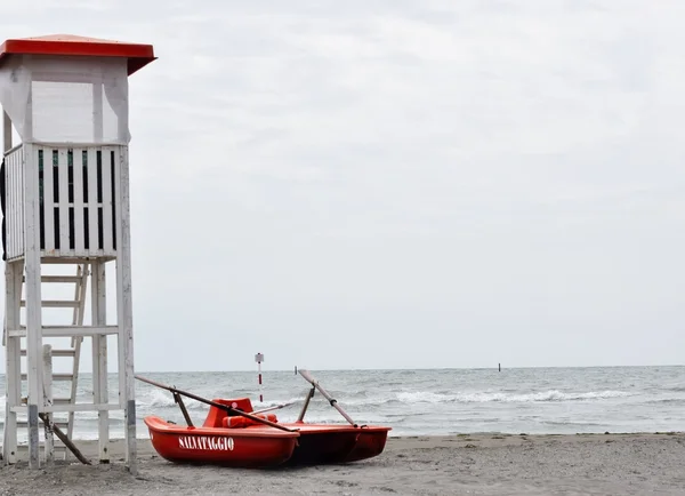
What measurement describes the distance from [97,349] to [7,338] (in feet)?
3.23

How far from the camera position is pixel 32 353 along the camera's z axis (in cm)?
1088

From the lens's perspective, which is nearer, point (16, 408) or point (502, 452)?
point (16, 408)

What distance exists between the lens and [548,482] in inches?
448

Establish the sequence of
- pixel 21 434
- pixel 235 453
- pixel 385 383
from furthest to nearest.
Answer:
pixel 385 383 → pixel 21 434 → pixel 235 453

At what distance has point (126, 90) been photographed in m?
11.3

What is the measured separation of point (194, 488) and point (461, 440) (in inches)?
365

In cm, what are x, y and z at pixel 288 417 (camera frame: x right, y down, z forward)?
(-148, 462, 2942)

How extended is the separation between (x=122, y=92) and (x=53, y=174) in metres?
1.14

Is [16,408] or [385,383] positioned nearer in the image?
[16,408]

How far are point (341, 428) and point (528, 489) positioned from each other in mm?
2952

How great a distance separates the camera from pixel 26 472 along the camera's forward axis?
36.3 ft

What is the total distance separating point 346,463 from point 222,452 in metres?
1.59

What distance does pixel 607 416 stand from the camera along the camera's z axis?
2942 centimetres

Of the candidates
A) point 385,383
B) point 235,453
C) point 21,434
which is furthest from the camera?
point 385,383

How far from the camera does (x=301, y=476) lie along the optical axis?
484 inches

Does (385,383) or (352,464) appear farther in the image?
(385,383)

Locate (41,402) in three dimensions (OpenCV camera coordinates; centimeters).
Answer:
(-306, 157, 1098)

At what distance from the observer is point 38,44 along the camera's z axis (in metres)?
10.9

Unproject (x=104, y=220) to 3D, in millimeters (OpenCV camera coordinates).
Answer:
(-2434, -286, 11047)

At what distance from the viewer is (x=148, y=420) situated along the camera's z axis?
14945 millimetres

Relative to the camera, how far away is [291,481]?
1166 centimetres

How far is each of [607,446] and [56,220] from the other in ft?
29.5
